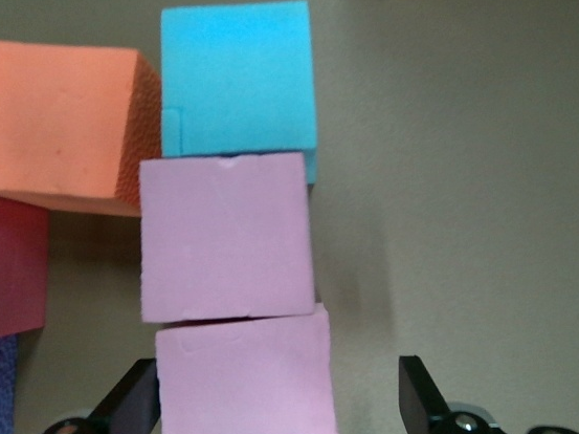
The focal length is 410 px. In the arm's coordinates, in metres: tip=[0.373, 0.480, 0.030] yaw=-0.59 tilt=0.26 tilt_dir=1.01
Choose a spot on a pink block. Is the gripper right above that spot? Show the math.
Pink block: at (247, 397)
Going straight down, the gripper lands at: (280, 364)
Gap right in the picture ≈ -0.009 m
Gap up in the picture ≈ -0.005 m
Picture right, in the arm's axes = (cos(yaw), sin(yaw)) = (cos(-0.59), sin(-0.59)) = (0.831, -0.556)
Picture up, in the arm's axes = (-sin(yaw), cos(yaw)) = (0.556, 0.831)
Move = gap right × picture right + gap up × picture up = -0.009 × (0.831, -0.556) + (-0.005) × (0.556, 0.831) = (-0.010, 0.001) m
Goal = tip + move = (0.373, 0.480) + (-0.010, 0.001) = (0.363, 0.481) m
Length of the move = √((-0.010)² + 0.001²) = 0.010 m
Lined up (within 0.02 m)? 0.010 < 0.02, so yes
